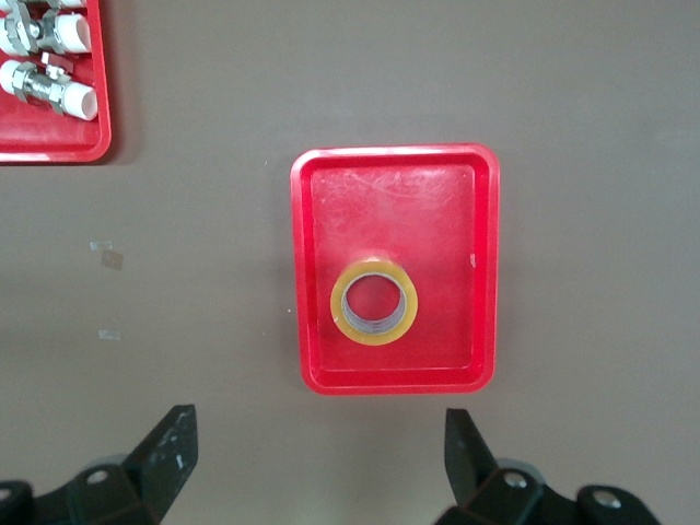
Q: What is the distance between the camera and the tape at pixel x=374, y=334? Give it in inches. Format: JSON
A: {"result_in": 21.7}
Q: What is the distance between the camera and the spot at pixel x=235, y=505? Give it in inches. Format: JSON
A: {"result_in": 25.8}
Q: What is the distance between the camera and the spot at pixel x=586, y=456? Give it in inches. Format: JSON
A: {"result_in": 24.5}
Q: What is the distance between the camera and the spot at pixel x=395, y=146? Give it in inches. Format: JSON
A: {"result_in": 21.8}
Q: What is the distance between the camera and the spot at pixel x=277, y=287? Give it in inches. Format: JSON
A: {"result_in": 23.4}
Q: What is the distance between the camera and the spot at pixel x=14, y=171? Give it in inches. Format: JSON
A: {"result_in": 22.7}
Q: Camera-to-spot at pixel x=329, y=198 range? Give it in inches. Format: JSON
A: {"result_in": 22.4}
